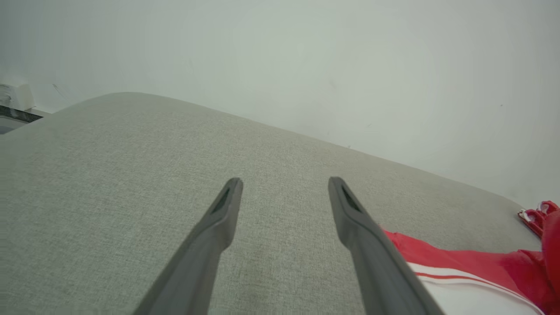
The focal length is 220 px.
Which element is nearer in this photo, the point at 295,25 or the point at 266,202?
the point at 266,202

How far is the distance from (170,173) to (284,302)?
0.571 feet

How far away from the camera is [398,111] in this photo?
68.8cm

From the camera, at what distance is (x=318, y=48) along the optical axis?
605mm

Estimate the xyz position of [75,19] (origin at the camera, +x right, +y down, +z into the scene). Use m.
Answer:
(-0.582, -0.384, 0.593)

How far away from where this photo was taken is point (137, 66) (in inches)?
25.78

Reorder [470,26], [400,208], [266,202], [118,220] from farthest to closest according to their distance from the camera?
[470,26]
[400,208]
[266,202]
[118,220]

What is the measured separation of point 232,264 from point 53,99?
0.97 metres

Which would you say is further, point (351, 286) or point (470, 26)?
point (470, 26)

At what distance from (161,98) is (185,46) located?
0.911 ft

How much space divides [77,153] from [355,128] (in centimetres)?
69.5

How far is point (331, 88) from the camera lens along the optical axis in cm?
65.9

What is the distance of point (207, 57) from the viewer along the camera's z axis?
631 mm

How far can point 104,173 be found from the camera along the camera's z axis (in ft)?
0.72

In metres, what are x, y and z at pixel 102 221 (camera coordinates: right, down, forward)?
(-0.146, 0.058, 0.177)

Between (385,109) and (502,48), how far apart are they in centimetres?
36.1

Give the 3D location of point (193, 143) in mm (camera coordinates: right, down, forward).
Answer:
(-117, -11, 303)

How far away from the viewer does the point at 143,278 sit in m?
0.15

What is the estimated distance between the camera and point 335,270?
0.20 m

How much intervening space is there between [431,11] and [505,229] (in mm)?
547

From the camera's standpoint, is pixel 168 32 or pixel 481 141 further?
pixel 481 141

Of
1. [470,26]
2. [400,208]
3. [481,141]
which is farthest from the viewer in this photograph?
[481,141]

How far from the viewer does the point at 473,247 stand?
0.27 m
